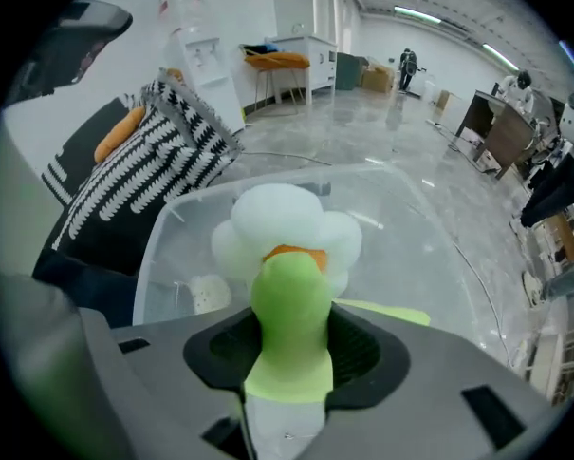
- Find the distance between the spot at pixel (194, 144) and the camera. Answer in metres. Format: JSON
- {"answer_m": 0.454}
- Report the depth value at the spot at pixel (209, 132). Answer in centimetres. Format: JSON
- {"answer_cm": 45.0}
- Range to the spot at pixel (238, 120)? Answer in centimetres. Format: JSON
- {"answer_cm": 99.8}
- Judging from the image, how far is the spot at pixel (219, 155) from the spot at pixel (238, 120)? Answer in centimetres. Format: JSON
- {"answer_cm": 82.0}
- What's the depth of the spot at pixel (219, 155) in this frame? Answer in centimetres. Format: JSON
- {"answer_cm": 48.5}
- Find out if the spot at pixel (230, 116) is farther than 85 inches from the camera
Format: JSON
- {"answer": false}
